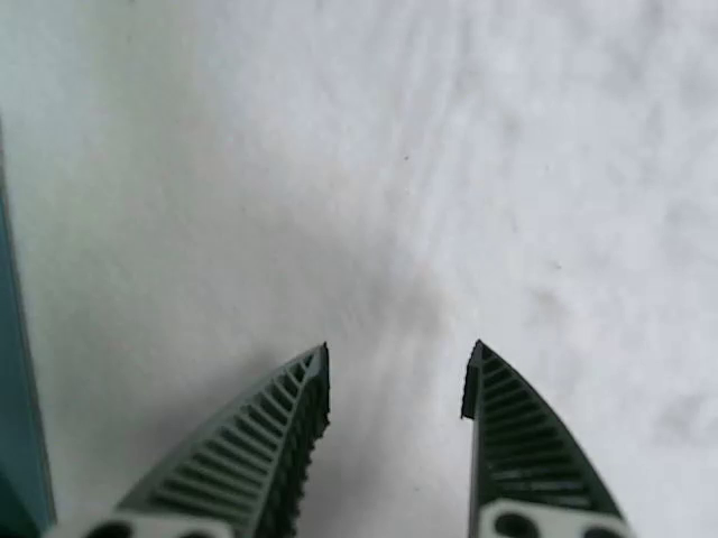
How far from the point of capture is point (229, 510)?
8.1 centimetres

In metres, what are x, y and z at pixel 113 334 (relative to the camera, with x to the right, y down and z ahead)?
(-0.065, 0.020, 0.142)

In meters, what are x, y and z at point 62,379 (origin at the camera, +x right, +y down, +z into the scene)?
(-0.082, 0.033, 0.147)

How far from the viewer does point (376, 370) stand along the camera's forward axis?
0.438 ft

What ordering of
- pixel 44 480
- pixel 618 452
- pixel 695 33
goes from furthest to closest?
pixel 44 480, pixel 618 452, pixel 695 33

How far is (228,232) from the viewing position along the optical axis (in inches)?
5.19

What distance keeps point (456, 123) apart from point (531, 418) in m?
0.066

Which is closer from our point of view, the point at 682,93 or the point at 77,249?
the point at 682,93

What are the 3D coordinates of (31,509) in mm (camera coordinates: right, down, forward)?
(-98, 77, 158)

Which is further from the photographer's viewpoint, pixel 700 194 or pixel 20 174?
pixel 20 174

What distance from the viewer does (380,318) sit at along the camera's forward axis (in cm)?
13.1

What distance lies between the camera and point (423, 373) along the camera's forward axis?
0.132 m

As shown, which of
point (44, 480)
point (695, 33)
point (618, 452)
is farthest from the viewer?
point (44, 480)

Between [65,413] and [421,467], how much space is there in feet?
0.337

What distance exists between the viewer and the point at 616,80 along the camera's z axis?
11.3 centimetres

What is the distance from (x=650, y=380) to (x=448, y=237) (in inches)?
2.36

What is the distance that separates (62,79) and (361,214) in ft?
0.275

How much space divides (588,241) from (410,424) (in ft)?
0.210

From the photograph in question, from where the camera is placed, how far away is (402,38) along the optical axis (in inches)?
4.61

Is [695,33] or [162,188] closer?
[695,33]

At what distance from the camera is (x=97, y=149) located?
5.21 inches

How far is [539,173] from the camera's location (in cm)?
11.9

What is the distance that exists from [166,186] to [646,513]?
149mm
